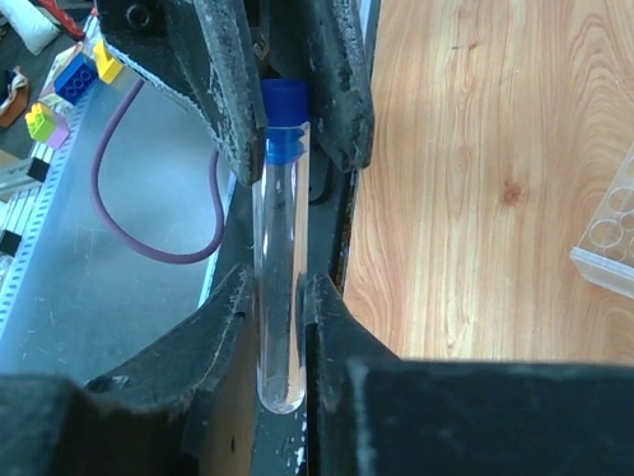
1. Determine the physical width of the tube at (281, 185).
1.2 centimetres
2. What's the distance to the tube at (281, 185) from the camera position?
11.5 centimetres
